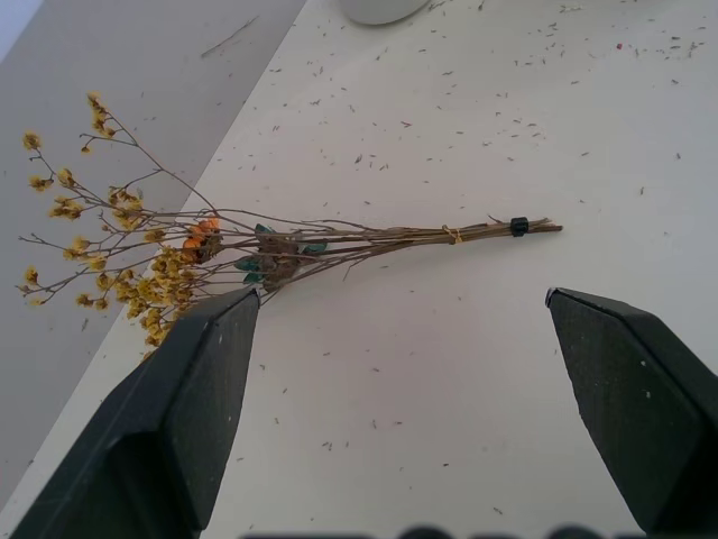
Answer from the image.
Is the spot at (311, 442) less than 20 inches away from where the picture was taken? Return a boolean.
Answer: true
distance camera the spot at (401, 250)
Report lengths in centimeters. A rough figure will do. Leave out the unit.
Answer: 26
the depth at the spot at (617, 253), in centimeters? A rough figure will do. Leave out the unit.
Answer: 22
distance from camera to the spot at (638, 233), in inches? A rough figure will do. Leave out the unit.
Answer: 9
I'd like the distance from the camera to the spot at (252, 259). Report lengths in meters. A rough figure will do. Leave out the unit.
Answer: 0.29
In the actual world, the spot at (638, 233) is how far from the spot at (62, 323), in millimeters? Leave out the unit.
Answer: 411
